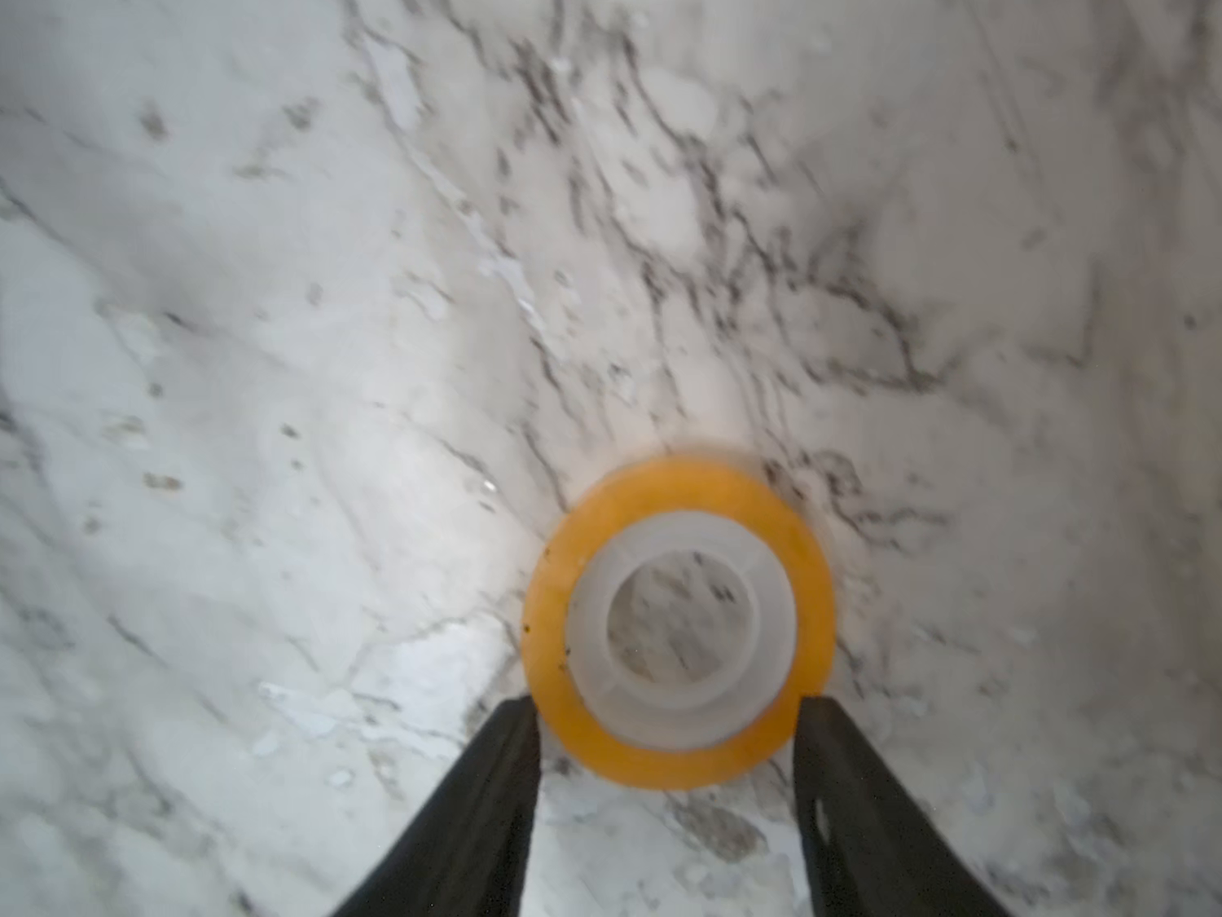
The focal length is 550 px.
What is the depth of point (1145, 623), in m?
0.104
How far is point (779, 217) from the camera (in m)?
0.092
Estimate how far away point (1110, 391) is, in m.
0.098
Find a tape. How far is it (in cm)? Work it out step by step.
Location: (668, 742)
Edges: (586, 767), (767, 488)
Span in the image = sqrt((767 - 586)**2 + (767 - 488)**2) = 333 px
Real span ~ 5.7 cm
Distance from the camera = focal length * real span / span in the image = 550 * 5.7 / 333 = 9.4 cm
